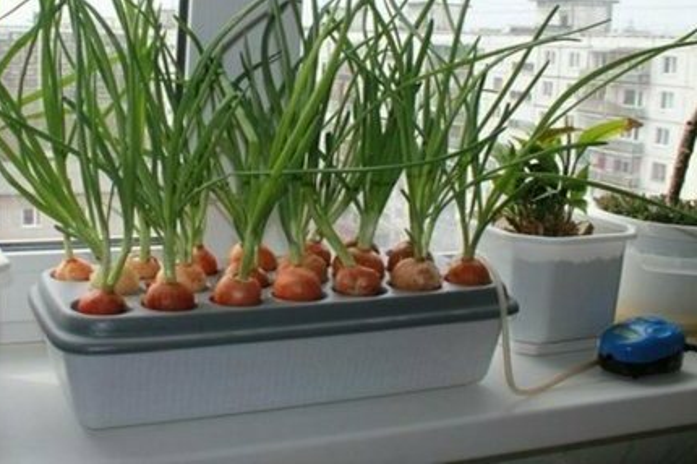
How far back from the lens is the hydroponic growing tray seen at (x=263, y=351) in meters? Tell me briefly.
Its depth is about 1.20 m.
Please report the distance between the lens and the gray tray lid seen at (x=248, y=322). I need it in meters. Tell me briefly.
1.18 m or so.
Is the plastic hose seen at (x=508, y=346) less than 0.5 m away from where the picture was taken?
No
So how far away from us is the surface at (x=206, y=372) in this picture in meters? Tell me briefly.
I'd say 1.19 m.
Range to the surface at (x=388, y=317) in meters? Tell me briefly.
The surface at (x=388, y=317) sits about 1.22 m away.
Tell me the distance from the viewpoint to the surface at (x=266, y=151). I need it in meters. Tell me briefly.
It's 1.23 m away.
